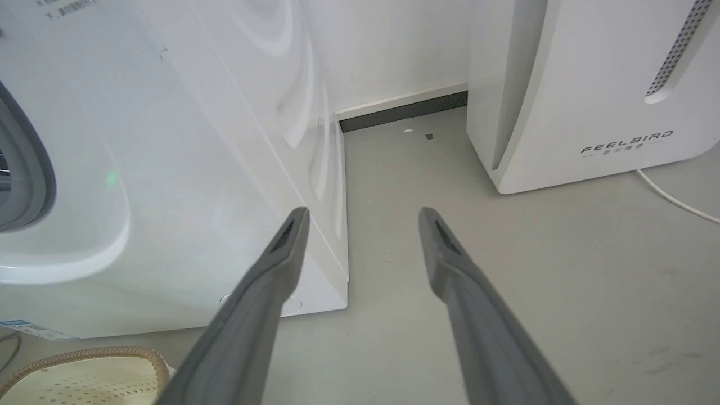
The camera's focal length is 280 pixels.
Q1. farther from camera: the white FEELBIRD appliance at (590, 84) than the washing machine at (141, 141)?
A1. yes

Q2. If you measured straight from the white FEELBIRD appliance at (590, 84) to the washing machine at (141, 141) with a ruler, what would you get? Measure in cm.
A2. 47.6cm

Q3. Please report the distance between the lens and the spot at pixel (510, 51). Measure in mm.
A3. 353mm

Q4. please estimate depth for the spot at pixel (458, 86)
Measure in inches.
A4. 27.5in

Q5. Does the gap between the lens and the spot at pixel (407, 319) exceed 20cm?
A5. yes

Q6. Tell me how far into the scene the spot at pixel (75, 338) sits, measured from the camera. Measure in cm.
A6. 50.2cm

